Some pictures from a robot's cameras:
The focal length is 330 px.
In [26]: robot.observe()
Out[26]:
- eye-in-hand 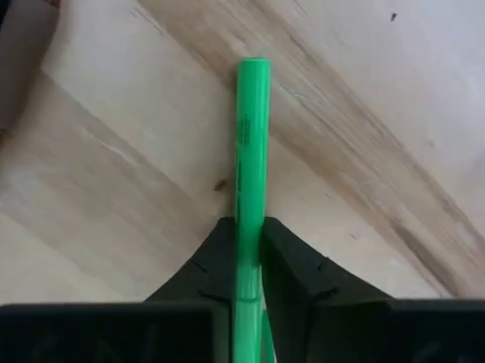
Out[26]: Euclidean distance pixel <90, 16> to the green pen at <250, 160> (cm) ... 6
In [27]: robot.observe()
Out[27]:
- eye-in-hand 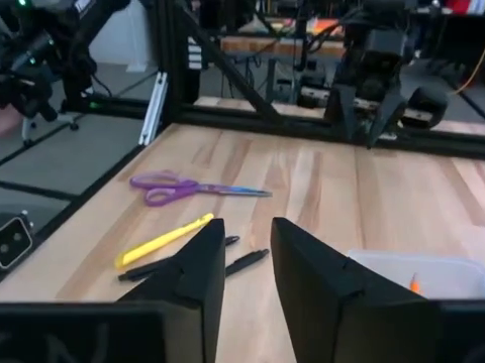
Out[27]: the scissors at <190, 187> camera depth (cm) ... 49
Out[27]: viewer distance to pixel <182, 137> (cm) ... 64
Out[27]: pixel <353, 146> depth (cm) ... 63
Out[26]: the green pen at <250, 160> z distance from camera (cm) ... 10
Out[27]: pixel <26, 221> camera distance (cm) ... 35
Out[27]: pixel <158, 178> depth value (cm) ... 50
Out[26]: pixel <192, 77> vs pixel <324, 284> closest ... pixel <324, 284>
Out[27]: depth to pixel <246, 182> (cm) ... 51
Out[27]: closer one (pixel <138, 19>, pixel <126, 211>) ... pixel <126, 211>
